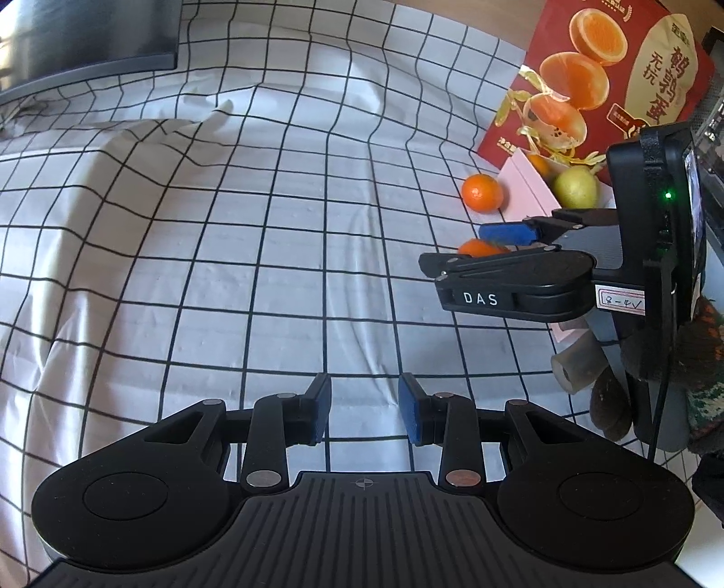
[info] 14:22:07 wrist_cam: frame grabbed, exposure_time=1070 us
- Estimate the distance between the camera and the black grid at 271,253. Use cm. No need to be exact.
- about 23 cm
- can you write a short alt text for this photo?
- a black gripper over a white cloth with a dark grid pattern, with another robot arm, some oranges and a red box with fruit pictures on the right.
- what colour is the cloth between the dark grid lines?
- the cloth is white.
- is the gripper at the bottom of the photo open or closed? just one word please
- open
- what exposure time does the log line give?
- the log line gives an exposure time of 1070 us.
